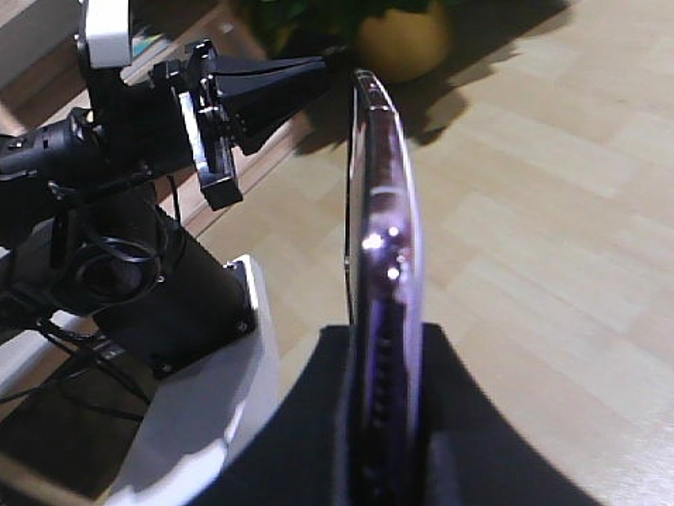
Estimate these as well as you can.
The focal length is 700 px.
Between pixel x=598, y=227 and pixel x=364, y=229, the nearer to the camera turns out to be pixel x=364, y=229.
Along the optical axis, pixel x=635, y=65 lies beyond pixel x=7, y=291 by 4 feet.
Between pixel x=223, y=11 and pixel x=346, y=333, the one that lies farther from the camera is pixel x=223, y=11.
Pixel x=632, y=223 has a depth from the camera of 5 feet.
